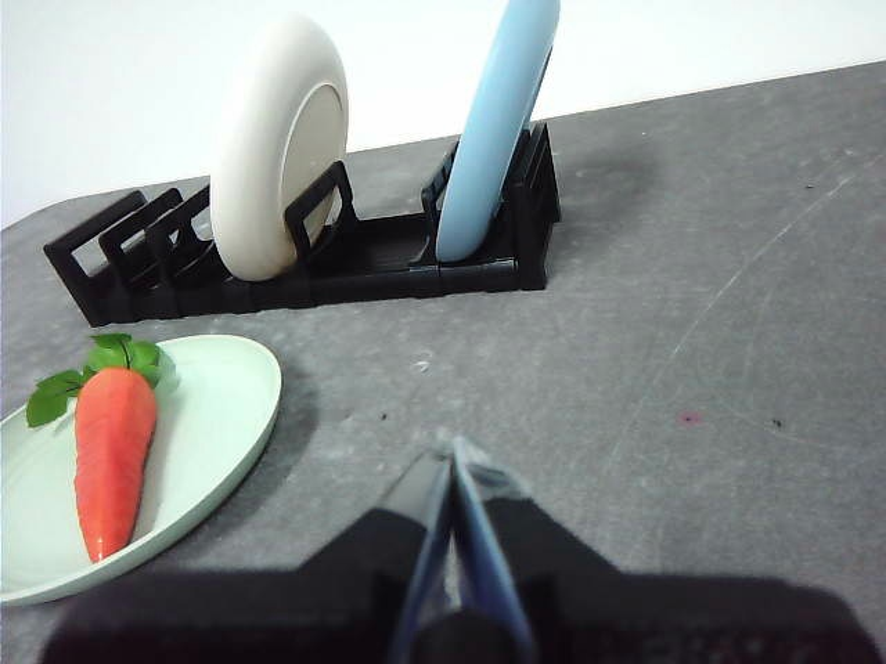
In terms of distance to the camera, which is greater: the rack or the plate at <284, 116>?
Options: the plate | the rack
the rack
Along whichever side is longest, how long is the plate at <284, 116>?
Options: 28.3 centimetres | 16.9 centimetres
16.9 centimetres
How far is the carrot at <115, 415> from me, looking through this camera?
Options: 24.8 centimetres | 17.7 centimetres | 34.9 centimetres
34.9 centimetres
